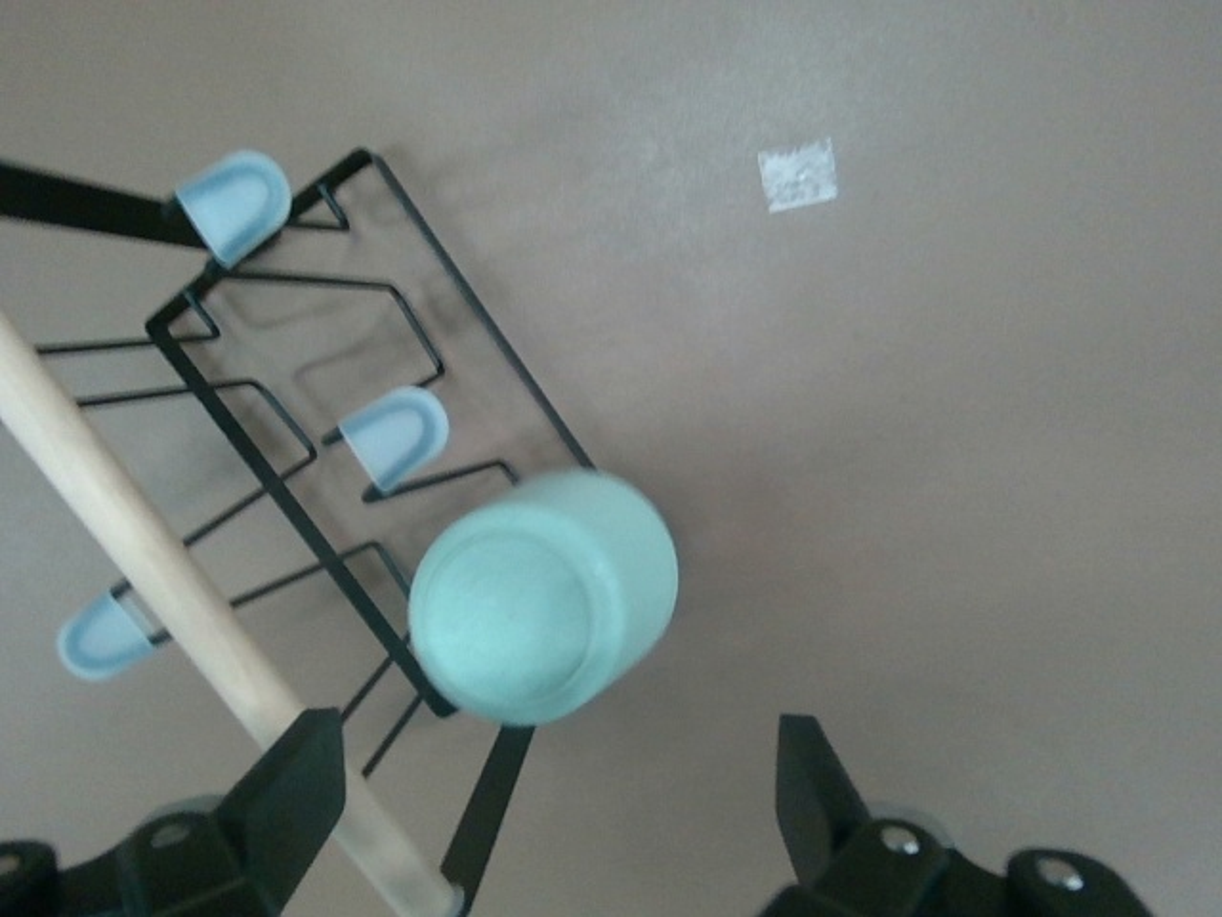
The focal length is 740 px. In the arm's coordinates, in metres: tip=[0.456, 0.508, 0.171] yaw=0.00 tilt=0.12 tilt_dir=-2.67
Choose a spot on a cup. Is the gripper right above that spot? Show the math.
Cup: pixel (543, 595)
Spot straight below the gripper: (597, 630)
Gap right in the picture ~ -0.017 m
Gap up in the picture ~ 0.009 m
Picture right, in the arm's axes = (cos(yaw), sin(yaw)) = (cos(0.00), sin(0.00)) = (1.000, 0.000)
Picture up, in the arm's axes = (-sin(yaw), cos(yaw)) = (0.000, 1.000)
Move = gap right * picture right + gap up * picture up = -0.017 * (1.000, 0.000) + 0.009 * (0.000, 1.000) = (-0.017, 0.009) m
Target = tip + move = (0.456, 0.508) + (-0.017, 0.009) = (0.439, 0.517) m
Distance to move = sqrt((-0.017)**2 + 0.009**2) = 0.019 m
Lined up (within 0.02 m)? 0.019 < 0.02, so yes
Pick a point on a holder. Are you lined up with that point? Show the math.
Holder: pixel (294, 505)
Spot straight below the gripper: (597, 630)
Gap right in the picture ~ -0.155 m
Gap up in the picture ~ 0.011 m
Picture right, in the arm's axes = (cos(yaw), sin(yaw)) = (cos(0.00), sin(0.00)) = (1.000, 0.000)
Picture up, in the arm's axes = (-sin(yaw), cos(yaw)) = (0.000, 1.000)
Move = gap right * picture right + gap up * picture up = -0.155 * (1.000, 0.000) + 0.011 * (0.000, 1.000) = (-0.155, 0.011) m
Target = tip + move = (0.456, 0.508) + (-0.155, 0.011) = (0.301, 0.519) m
Distance to move = sqrt((-0.155)**2 + 0.011**2) = 0.155 m
Lined up (within 0.02 m)? 0.155 >= 0.02, so no
